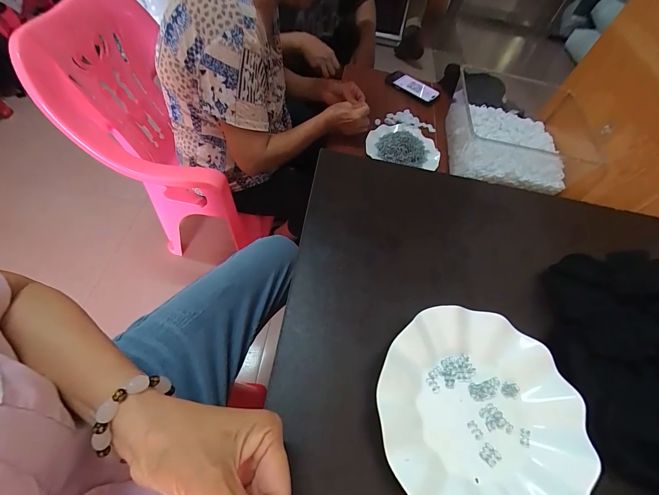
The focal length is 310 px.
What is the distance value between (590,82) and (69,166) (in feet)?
6.42

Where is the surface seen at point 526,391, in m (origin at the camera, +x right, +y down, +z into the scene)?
(0.186, 0.136, 0.291)

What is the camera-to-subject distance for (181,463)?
0.571ft

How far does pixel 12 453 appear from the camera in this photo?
169mm

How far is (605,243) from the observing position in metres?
0.42

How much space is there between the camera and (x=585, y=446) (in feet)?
0.86

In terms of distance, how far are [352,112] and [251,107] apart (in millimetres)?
231

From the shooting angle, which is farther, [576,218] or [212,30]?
[212,30]

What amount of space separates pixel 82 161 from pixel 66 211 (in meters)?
0.25

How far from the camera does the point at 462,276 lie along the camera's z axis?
1.188ft

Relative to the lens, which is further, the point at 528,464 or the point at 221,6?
the point at 221,6

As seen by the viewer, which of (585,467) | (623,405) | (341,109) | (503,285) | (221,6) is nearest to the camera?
(585,467)

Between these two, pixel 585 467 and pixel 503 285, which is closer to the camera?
pixel 585 467

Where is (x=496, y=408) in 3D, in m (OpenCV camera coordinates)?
(0.154, 0.149, 0.284)

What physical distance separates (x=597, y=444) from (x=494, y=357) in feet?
0.34

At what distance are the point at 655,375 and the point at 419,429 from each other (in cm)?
22.2

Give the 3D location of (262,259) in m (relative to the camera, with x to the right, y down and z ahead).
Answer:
(-0.119, 0.022, 0.541)

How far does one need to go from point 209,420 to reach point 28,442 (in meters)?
0.10

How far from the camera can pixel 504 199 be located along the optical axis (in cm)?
44.8

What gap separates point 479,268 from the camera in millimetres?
375

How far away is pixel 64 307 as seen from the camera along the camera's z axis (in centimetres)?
28.3

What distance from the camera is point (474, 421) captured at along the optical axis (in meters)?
0.28

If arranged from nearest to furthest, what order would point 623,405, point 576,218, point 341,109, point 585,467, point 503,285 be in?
point 585,467
point 623,405
point 503,285
point 576,218
point 341,109
